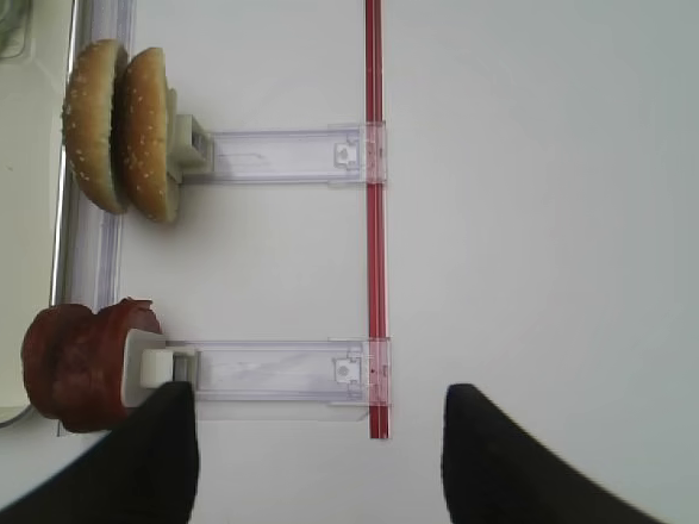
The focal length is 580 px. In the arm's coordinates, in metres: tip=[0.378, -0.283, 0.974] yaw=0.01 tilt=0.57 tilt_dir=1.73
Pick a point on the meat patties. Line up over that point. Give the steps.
Meat patties: pixel (81, 365)
Where the gripper would land: (353, 396)
Error right in the image ≈ -0.132 m
Error up in the image ≈ 0.015 m
Image right, in the arm's axes = (cos(yaw), sin(yaw)) = (cos(0.01), sin(0.01)) = (1.000, 0.010)
Image up, in the arm's axes = (-sin(yaw), cos(yaw)) = (-0.010, 1.000)
Move = error right · image right + error up · image up = -0.132 · (1.000, 0.010) + 0.015 · (-0.010, 1.000) = (-0.132, 0.014) m
Target = tip + move = (0.378, -0.283) + (-0.132, 0.014) = (0.246, -0.269) m
Length of the move = √((-0.132)² + 0.014²) = 0.133 m
Lined up before the move (within 0.02 m)? 0.133 ≥ 0.02, so no
